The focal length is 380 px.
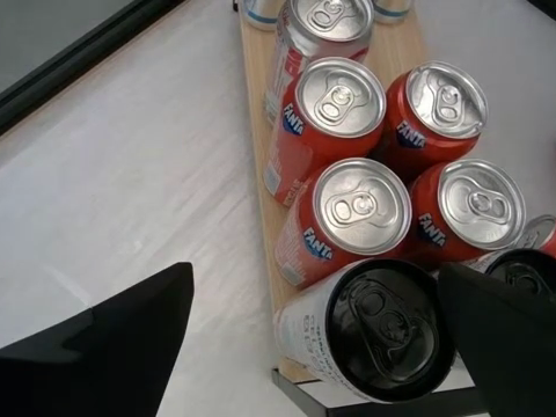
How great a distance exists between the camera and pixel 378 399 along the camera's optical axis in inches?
5.37

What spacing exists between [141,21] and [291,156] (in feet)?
0.912

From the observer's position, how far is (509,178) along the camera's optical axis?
21.4 centimetres

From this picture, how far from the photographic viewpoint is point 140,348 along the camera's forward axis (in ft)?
0.247

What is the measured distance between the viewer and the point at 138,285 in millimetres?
88

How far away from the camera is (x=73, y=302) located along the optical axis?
12.22 inches

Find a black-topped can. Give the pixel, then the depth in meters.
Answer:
(379, 330), 0.145 meters

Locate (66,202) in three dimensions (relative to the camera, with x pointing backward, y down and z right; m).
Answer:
(-0.335, -0.006, -0.190)

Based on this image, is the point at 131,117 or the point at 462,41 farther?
the point at 462,41

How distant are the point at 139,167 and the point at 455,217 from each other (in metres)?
0.278

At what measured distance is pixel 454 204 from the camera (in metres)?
0.204

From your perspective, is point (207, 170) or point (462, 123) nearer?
point (462, 123)

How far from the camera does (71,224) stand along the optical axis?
1.082 ft

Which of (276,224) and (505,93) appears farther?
(505,93)

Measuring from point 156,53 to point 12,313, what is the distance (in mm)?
282

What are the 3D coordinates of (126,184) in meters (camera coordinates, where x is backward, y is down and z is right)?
(-0.348, -0.022, -0.141)

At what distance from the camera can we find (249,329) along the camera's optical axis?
0.325 meters

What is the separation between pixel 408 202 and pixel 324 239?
5.0cm
